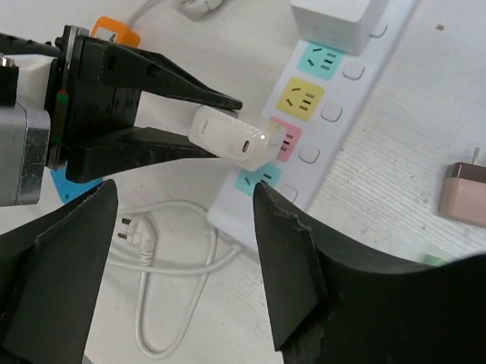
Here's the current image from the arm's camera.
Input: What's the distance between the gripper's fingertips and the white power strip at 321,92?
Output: 22.0cm
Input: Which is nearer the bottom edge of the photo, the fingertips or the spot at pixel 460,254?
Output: the spot at pixel 460,254
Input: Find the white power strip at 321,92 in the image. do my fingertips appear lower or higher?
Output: lower
